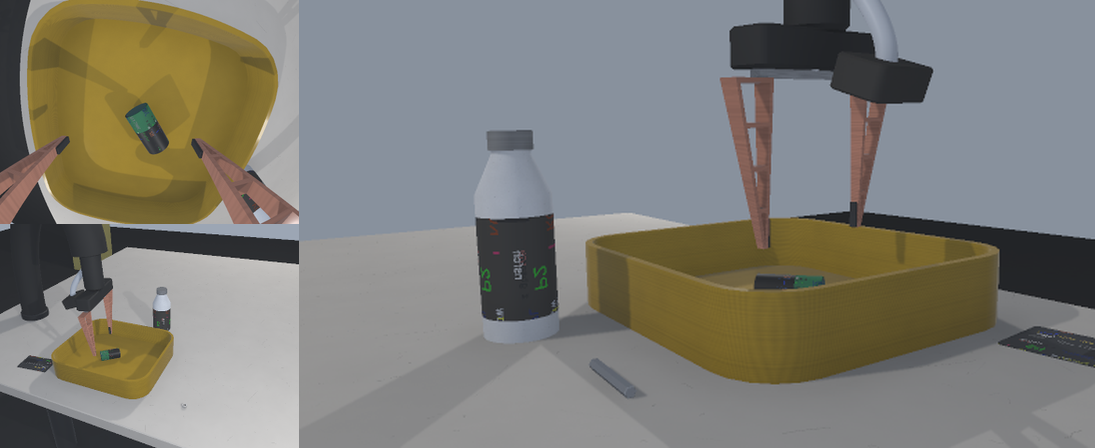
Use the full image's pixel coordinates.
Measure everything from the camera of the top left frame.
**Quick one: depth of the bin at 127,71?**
14.5 centimetres or so.

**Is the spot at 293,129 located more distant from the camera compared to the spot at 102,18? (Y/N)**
Y

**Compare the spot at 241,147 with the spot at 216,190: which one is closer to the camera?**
Going with the spot at 241,147.

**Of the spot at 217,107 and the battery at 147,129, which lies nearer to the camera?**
The battery at 147,129 is closer to the camera.

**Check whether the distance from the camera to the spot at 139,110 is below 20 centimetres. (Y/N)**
Y

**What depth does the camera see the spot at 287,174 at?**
Its depth is about 23.0 centimetres.

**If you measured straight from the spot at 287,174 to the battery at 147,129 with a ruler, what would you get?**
~39.3 centimetres

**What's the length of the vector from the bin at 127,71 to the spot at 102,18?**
Straight line: 6.3 centimetres.

